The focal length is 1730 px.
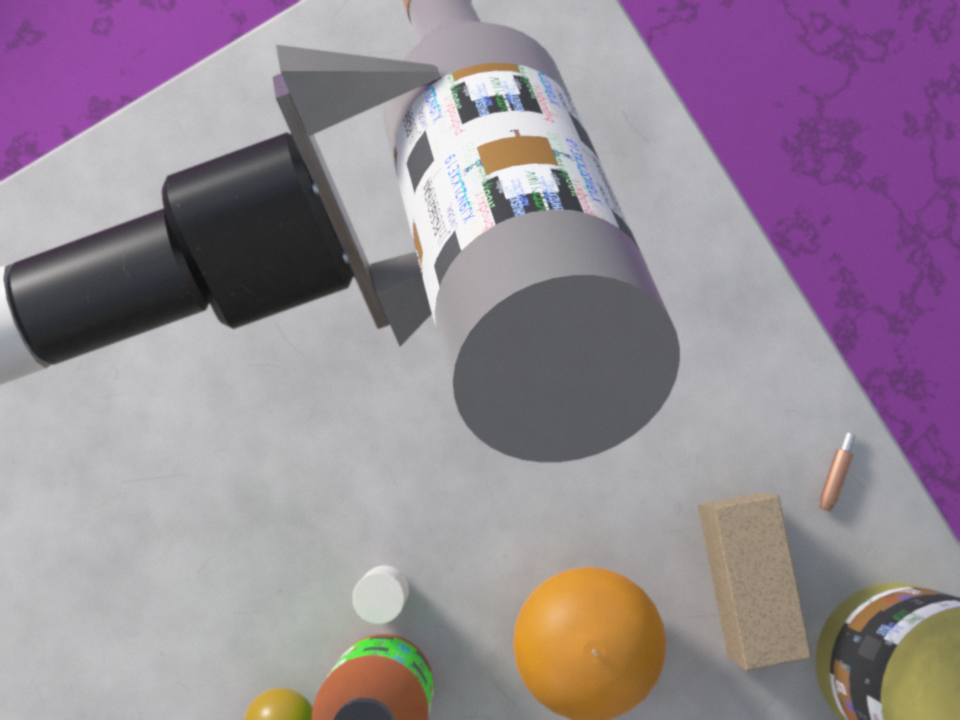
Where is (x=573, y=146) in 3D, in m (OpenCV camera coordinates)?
(0.034, -0.077, 0.622)

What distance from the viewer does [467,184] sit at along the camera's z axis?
60.2 centimetres

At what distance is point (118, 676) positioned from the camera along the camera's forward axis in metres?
0.955

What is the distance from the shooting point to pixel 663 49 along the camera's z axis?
1.590 metres

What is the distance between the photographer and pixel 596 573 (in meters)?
0.908

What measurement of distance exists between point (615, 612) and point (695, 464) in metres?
0.115

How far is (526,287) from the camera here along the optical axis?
54.3cm

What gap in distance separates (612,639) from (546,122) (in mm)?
345

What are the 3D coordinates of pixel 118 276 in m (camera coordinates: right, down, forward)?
(-0.140, -0.032, 0.671)

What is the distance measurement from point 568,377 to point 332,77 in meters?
0.161

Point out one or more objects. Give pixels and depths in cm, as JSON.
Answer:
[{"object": "box", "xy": [754, 581], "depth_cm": 89.2}, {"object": "cylinder", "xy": [380, 595], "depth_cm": 89.7}]

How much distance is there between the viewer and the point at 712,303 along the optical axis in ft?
3.175

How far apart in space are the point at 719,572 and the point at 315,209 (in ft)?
1.178

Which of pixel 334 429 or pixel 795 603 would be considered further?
pixel 334 429

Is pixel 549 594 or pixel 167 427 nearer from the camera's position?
pixel 549 594

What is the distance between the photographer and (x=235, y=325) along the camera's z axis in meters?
0.697

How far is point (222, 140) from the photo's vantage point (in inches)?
38.29
